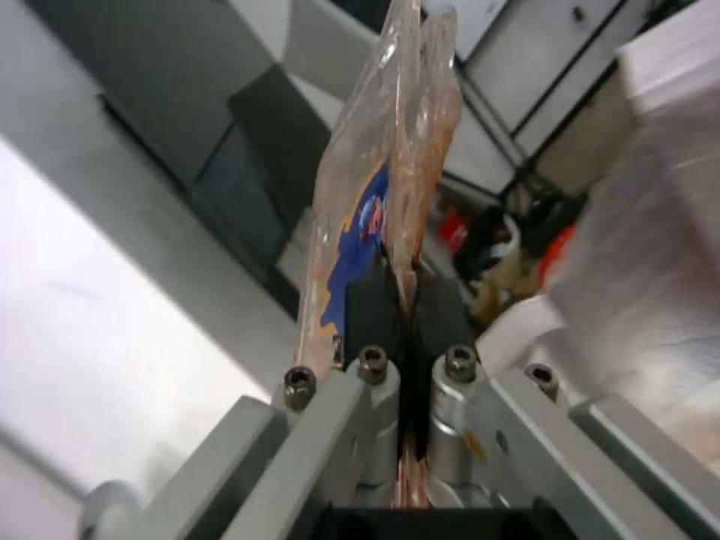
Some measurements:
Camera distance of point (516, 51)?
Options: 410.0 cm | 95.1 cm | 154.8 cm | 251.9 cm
251.9 cm

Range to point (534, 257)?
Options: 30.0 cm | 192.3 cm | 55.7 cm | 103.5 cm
192.3 cm

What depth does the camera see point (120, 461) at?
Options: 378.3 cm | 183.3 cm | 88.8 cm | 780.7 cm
88.8 cm

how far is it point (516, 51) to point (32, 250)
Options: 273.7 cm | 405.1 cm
273.7 cm

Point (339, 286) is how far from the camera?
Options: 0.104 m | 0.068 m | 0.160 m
0.160 m

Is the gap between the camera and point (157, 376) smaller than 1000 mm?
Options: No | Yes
Yes

